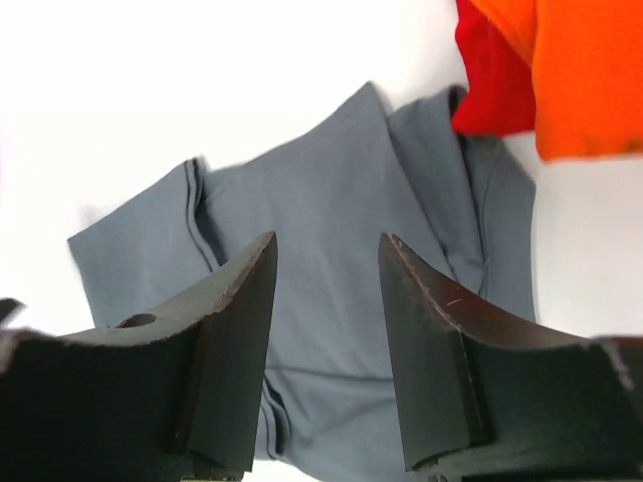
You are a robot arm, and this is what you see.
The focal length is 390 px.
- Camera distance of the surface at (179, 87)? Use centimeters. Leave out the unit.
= 37.3
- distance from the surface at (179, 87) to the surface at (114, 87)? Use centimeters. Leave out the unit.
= 10.8
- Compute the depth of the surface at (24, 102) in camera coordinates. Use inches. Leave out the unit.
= 20.8
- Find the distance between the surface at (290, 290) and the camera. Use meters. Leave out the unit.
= 0.295
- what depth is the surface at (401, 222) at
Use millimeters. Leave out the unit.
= 255
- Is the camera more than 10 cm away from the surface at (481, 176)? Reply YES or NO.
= YES
